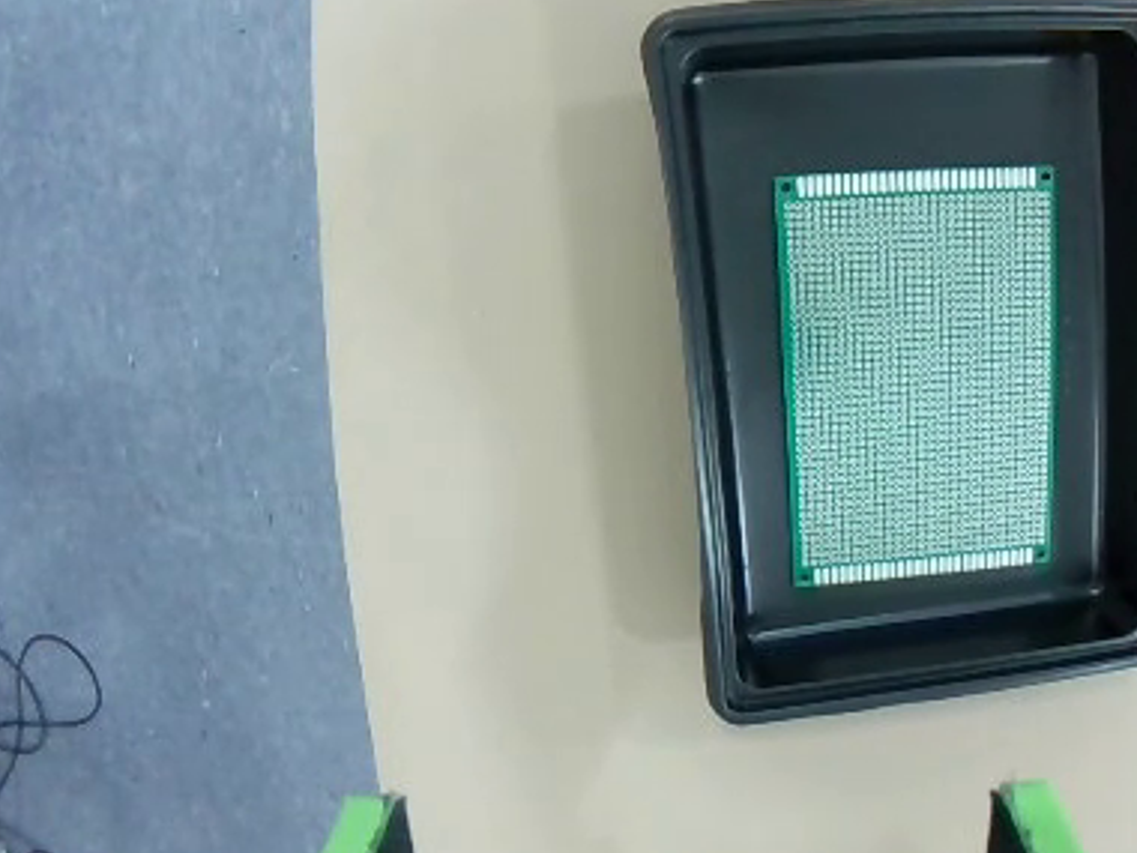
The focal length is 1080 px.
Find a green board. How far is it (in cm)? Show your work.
Pixel: (917, 273)
Edge pixels: (914, 172), (931, 573)
Span in pixels = √((931 - 914)² + (573 - 172)²) = 401 px
Real span ≈ 11.8 cm
Depth = focal length · real span / span in pixels = 1080 · 11.8 / 401 = 31.8 cm
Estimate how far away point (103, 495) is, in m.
1.20
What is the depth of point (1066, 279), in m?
0.29
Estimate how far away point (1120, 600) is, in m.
0.31
